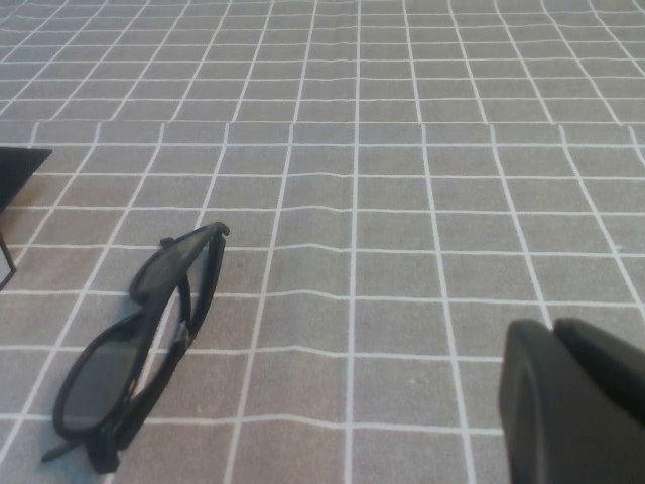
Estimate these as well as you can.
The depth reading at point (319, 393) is 278 millimeters.
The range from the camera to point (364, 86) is 522 millimeters.
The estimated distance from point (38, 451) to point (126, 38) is 465 millimeters.
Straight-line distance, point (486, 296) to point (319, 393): 109 millimeters.
